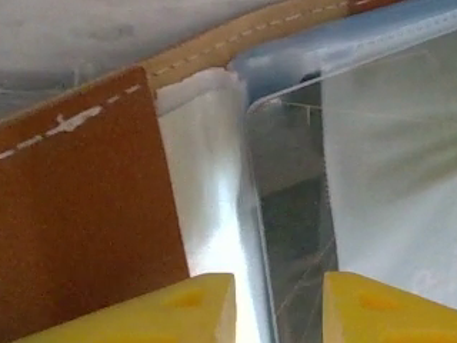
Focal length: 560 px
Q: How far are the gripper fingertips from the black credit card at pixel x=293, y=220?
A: 0.6 in
